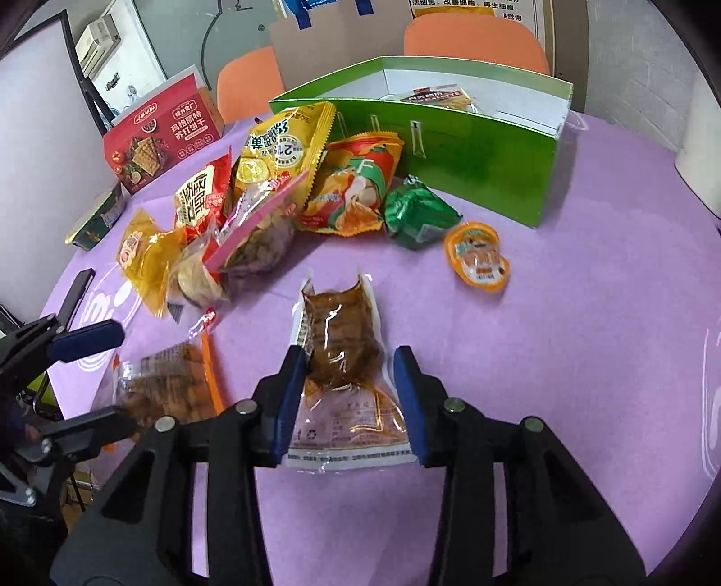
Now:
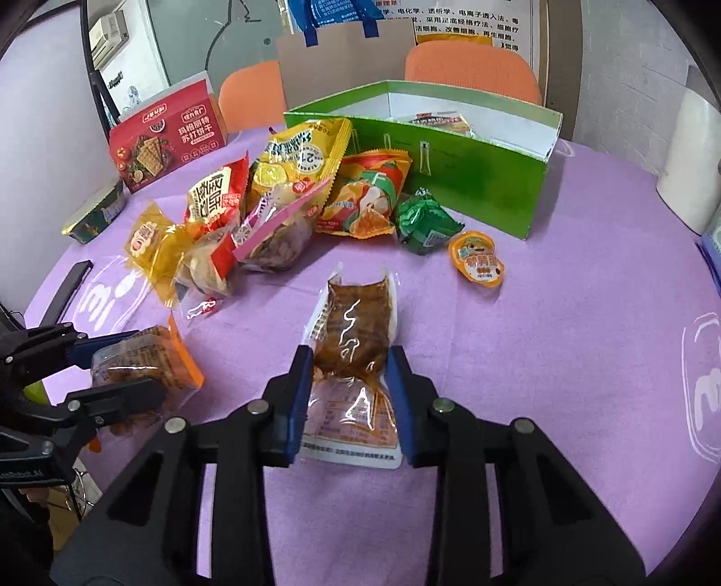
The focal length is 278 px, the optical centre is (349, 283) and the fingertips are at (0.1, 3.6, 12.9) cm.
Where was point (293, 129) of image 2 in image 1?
[271, 120]
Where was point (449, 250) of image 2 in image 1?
[445, 246]
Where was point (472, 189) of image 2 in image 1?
[473, 172]
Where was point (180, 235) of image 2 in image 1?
[164, 243]
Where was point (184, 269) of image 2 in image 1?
[171, 277]
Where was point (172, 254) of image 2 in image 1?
[158, 264]
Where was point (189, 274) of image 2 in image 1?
[176, 282]
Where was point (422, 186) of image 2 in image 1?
[411, 173]
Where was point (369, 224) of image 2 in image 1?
[354, 219]
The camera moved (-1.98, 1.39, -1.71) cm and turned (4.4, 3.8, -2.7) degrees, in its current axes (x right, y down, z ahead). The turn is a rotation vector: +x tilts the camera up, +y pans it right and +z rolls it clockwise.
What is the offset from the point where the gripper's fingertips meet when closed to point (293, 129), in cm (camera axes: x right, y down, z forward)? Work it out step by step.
Same point in image 1: (271, 120)
Lens distortion: too large to triangulate
Depth ≈ 19.8 cm
Right of the camera ≈ -4.5 cm
Down from the camera ≈ -12.5 cm
Offset = (right, down, depth) - fingertips = (-4.5, -12.5, 19.8) - (0.1, 3.6, 12.9) = (-4.6, -16.1, 6.9) cm
If I closed now, would that point be between the fingertips? no
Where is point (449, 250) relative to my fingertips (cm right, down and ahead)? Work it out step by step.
Same point in image 1: (445, 246)
Lens distortion: small
Corrected for the turn = (445, 246) rotated by (-4.4, -3.8, 2.7) degrees = (425, 272)
Disparity in x = 425 - 449 = -24 px
Pixels from centre = 425 - 349 = 76 px
Depth = (focal length * move right - pixels from centre * move ahead) / disparity = (278 * (-1.98) - 76 * (-1.71)) / (-24) = (-550.44 - (-129.96)) / (-24) = -420.48 / (-24) = 17.5 cm
Right of the camera ≈ 6.7 cm
Down from the camera ≈ -2.2 cm
Offset = (right, down, depth) - fingertips = (6.7, -2.2, 17.5) - (0.1, 3.6, 12.9) = (6.6, -5.8, 4.6) cm
If I closed now, would that point be between the fingertips? no
